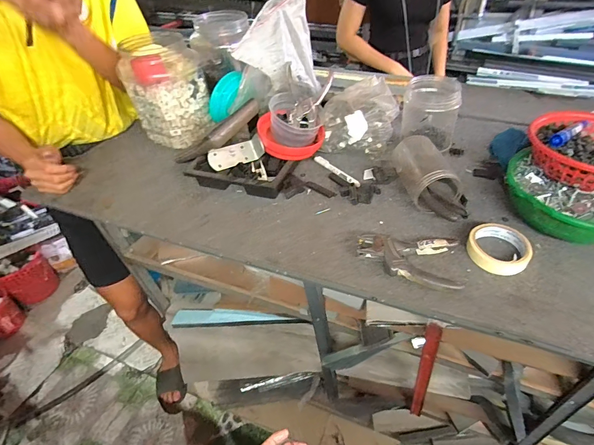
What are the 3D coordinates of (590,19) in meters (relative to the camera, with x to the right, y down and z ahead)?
(1.659, -1.150, 1.730)

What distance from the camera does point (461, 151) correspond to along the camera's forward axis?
732 millimetres

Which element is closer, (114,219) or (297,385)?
(114,219)

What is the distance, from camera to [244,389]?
3.884ft

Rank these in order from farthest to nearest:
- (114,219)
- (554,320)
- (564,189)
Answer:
1. (114,219)
2. (564,189)
3. (554,320)

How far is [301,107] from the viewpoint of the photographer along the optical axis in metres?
0.707

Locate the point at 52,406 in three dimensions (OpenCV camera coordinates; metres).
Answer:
(-0.978, 0.745, 1.469)

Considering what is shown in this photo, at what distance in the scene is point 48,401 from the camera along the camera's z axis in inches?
58.22

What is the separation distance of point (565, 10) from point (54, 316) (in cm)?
324.0

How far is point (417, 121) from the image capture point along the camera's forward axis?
69.2 centimetres

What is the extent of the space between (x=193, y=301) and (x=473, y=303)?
870 mm

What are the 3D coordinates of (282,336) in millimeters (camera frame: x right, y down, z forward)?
(-37, 328, 972)

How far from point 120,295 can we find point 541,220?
1.143 meters

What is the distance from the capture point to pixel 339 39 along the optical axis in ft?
4.322

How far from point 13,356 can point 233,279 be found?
1.436 meters

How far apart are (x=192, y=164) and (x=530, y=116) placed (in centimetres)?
89.6

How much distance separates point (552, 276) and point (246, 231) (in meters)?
0.508

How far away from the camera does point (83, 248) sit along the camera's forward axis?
1050 millimetres

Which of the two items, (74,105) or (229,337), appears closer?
(74,105)

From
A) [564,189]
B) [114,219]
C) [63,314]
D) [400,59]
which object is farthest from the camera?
[63,314]

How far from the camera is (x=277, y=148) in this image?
70.3cm

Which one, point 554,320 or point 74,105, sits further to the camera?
point 74,105

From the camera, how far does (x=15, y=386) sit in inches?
60.57
